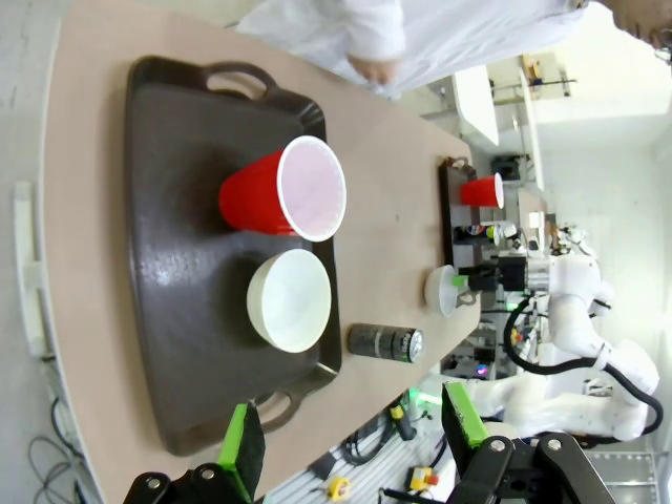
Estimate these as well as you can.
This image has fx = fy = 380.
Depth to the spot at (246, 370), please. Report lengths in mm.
about 438 millimeters

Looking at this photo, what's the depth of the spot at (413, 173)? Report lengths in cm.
about 81.6 centimeters

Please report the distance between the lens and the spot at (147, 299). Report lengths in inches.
about 13.5 inches

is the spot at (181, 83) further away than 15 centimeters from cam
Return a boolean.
true

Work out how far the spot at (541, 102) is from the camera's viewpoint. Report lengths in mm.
about 3663 millimeters

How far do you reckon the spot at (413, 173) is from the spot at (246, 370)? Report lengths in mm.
about 574 millimeters

